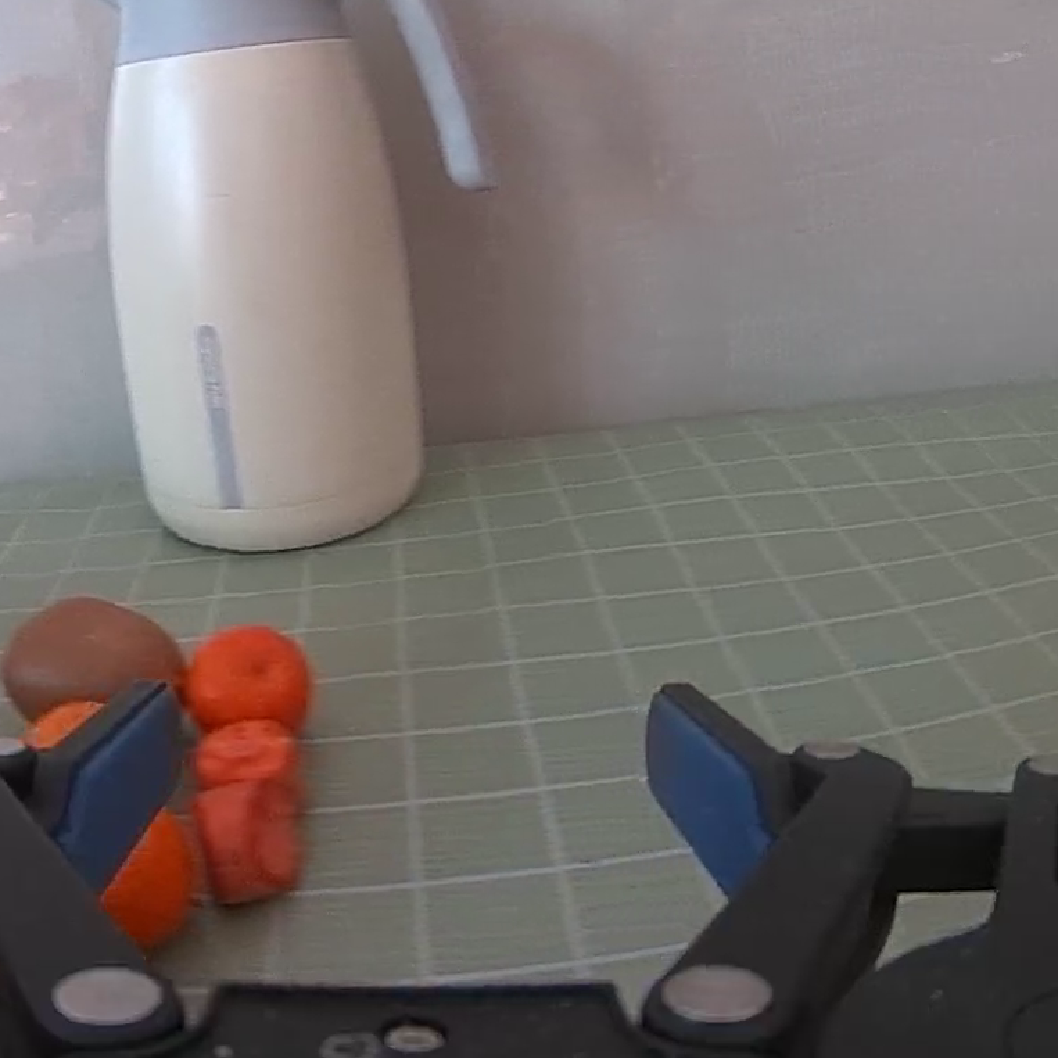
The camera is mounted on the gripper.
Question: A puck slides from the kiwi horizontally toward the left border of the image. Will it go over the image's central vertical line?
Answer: No.

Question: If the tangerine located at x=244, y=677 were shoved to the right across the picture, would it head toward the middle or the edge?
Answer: The middle.

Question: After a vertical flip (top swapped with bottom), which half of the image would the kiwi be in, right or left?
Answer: Left.

